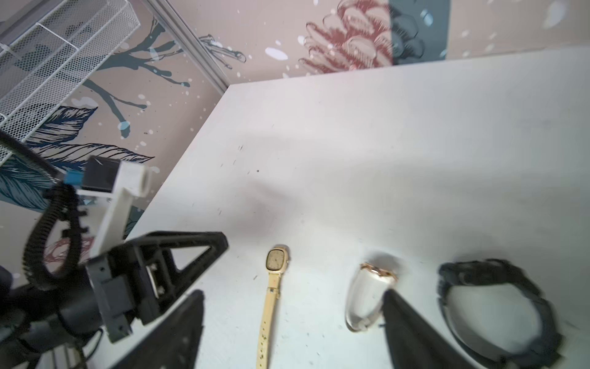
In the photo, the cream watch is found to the left of the gripper.
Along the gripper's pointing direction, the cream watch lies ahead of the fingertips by 16.4 cm.
